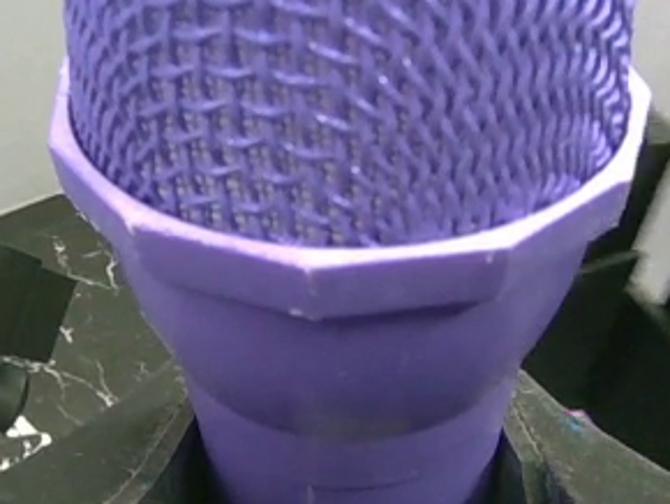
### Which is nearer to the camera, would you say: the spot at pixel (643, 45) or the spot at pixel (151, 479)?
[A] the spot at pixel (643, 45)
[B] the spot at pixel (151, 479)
[B] the spot at pixel (151, 479)

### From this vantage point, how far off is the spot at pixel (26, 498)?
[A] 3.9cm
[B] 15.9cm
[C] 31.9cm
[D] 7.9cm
[D] 7.9cm

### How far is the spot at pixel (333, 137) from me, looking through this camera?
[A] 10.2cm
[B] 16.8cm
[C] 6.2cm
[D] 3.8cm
[C] 6.2cm

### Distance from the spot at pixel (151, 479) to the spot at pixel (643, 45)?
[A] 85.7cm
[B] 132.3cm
[A] 85.7cm

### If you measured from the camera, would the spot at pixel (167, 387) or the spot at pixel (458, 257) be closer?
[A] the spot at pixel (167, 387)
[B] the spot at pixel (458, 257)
[B] the spot at pixel (458, 257)

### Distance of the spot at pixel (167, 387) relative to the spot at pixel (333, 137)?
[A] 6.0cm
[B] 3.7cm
[A] 6.0cm

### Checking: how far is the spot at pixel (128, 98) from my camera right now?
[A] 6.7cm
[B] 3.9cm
[A] 6.7cm

